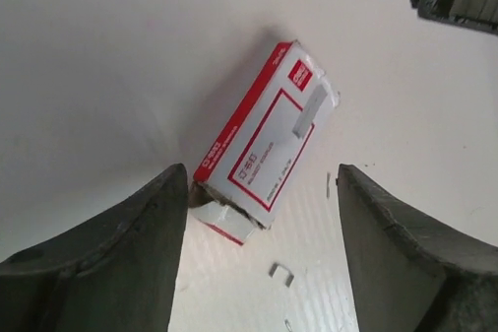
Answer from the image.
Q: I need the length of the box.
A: 8.0 centimeters
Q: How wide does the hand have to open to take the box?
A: 3.3 centimeters
